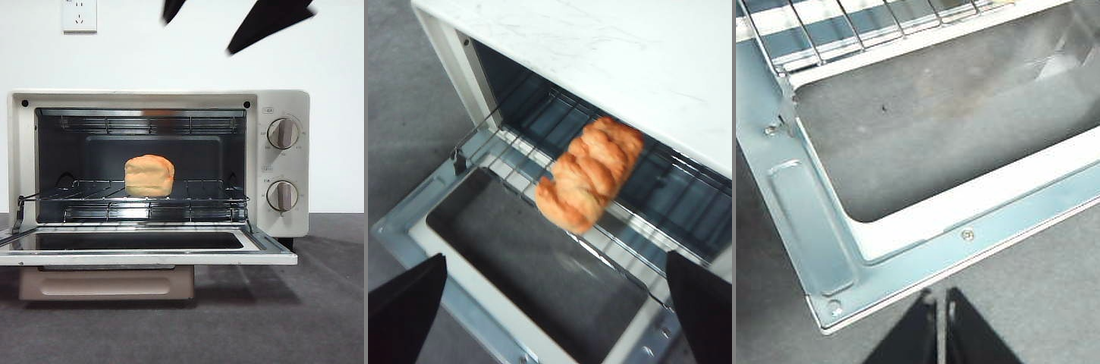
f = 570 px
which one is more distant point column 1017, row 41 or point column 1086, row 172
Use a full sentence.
As for point column 1017, row 41 and point column 1086, row 172, the farther away is point column 1017, row 41.
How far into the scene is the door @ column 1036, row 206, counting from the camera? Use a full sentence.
The door @ column 1036, row 206 appears at a camera distance of 31 cm.
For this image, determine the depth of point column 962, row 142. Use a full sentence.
Point column 962, row 142 appears at a camera distance of 36 cm.
